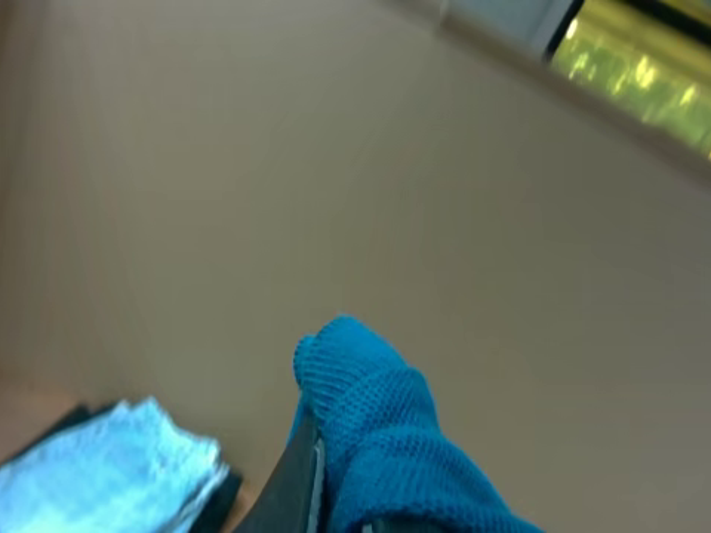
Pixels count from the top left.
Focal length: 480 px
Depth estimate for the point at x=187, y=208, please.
26.9in

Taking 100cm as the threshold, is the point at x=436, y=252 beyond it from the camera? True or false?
false

